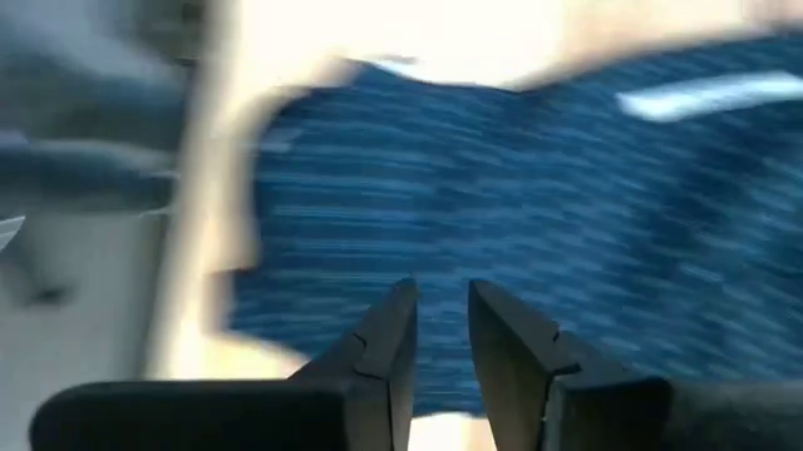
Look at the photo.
For someone behind the camera facing the same way, is the navy cloth at pixel (625, 214) on their right-hand side?
a: no
b: yes

b

To look directly at the navy cloth at pixel (625, 214), should a person facing the camera head-on turn right or left?
a: right
b: left

b

